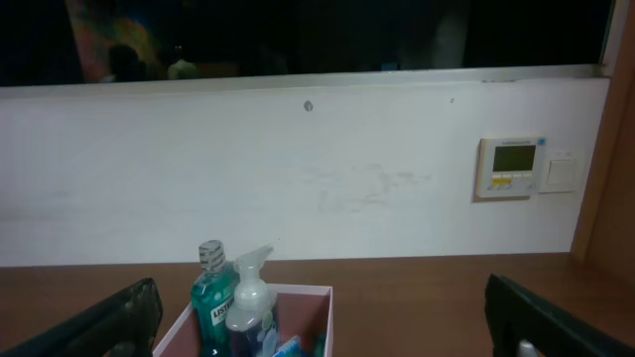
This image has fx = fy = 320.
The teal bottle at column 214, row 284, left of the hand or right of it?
left

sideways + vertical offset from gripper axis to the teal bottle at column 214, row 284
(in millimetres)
131 millimetres to the left, 228 millimetres down

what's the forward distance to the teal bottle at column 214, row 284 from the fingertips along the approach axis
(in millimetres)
roughly 248 millimetres

